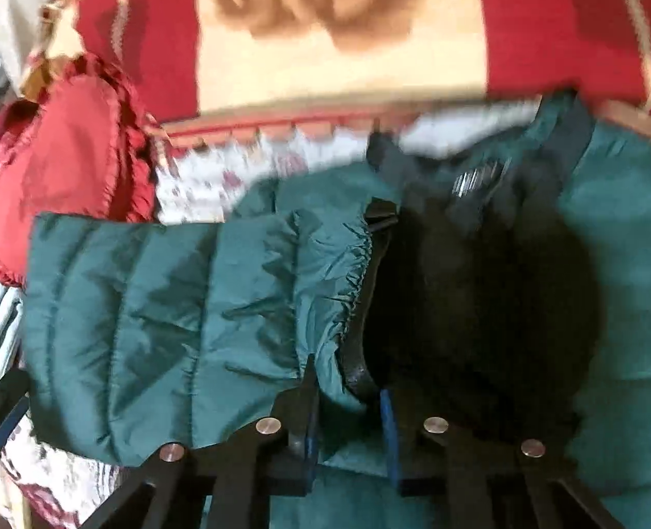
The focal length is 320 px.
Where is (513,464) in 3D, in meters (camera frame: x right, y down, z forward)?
(0.045, 0.048, 0.056)

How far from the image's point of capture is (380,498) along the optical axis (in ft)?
0.32

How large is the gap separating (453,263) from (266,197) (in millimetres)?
167

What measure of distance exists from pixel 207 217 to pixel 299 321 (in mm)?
276

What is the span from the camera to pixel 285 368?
0.430ft

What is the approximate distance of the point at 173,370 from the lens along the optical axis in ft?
0.45

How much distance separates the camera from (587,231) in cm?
13.4

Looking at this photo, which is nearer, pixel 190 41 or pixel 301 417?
pixel 301 417

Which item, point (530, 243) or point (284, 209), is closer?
point (530, 243)

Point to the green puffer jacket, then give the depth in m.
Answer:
(160, 320), 0.146 m

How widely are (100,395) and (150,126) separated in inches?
12.66

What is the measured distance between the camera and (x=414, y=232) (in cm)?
17.7

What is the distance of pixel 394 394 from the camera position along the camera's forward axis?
9.1 centimetres

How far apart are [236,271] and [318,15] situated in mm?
221

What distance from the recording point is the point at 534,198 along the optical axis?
0.515 feet

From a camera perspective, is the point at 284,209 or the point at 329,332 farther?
the point at 284,209

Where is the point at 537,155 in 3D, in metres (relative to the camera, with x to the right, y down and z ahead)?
(0.138, -0.075, 0.168)

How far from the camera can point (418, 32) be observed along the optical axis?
7.19 inches
